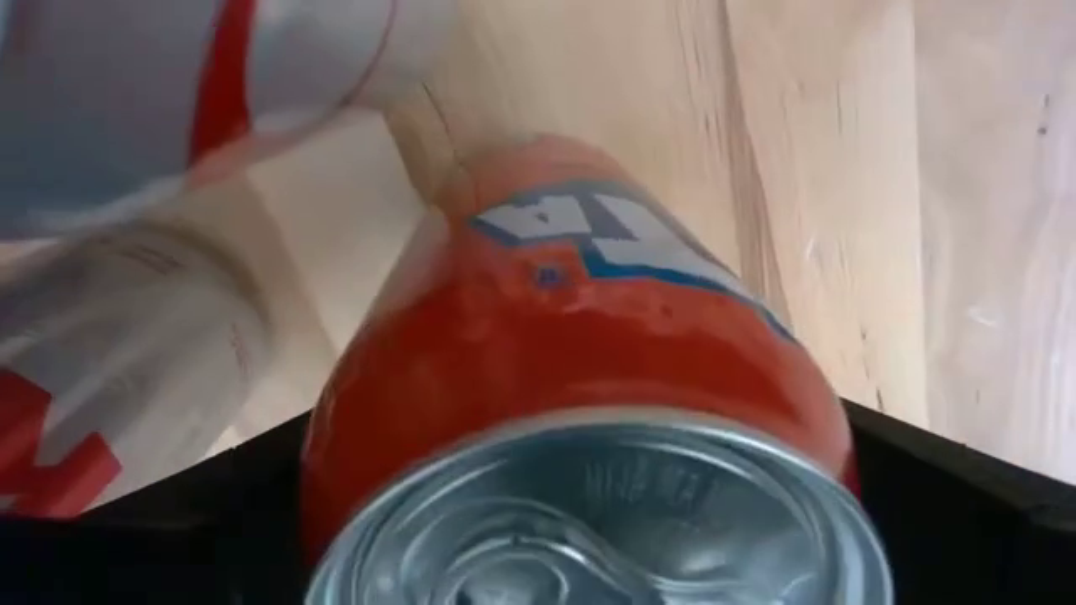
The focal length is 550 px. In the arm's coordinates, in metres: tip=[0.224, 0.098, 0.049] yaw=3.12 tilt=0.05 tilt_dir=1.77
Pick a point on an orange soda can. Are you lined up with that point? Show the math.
Orange soda can: at (587, 387)
Spot straight below the gripper: (586, 399)
Gap right in the image ≈ -0.006 m
Gap up in the image ≈ 0.030 m
Image right, in the arm's axes = (cos(yaw), sin(yaw)) = (cos(3.12), sin(3.12)) = (-1.000, 0.022)
Image up, in the arm's axes = (-sin(yaw), cos(yaw)) = (-0.022, -1.000)
Move = gap right × image right + gap up × image up = -0.006 × (-1.000, 0.022) + 0.030 × (-0.022, -1.000) = (0.005, -0.030) m
Target = tip + move = (0.224, 0.098) + (0.005, -0.030) = (0.229, 0.068) m
Distance to move = √(0.005² + (-0.030)²) = 0.030 m
Lined up (within 0.02 m)? 0.030 ≥ 0.02, so no
